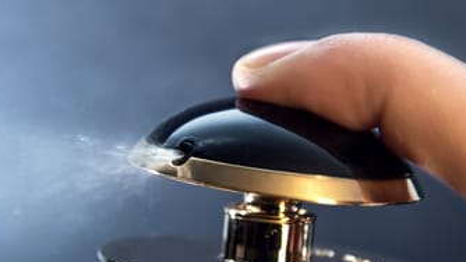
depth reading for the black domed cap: 22.6cm
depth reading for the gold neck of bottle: 23.4cm
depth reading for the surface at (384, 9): 33.8cm
